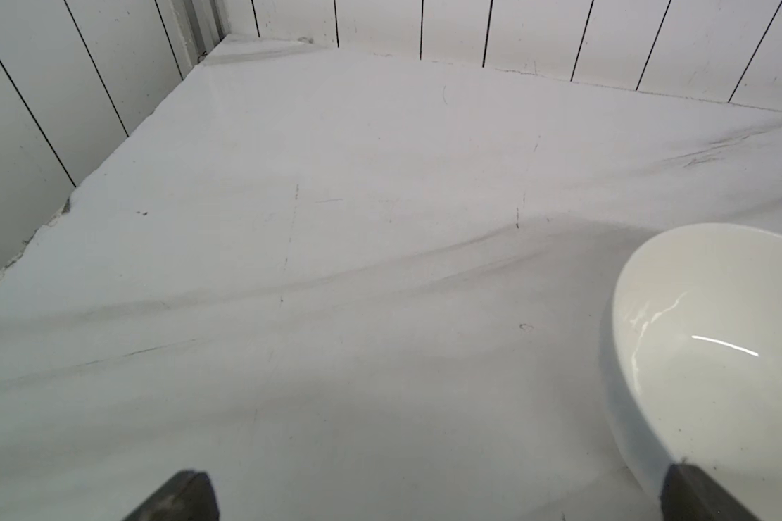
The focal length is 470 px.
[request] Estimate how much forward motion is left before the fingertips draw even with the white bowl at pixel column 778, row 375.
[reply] Close to 8.3 centimetres.
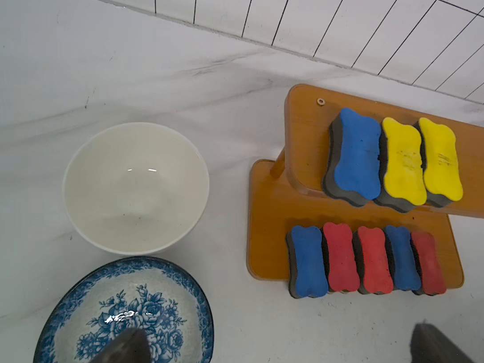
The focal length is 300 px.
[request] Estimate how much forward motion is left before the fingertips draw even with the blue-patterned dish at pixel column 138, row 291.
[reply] Close to 12.7 centimetres.
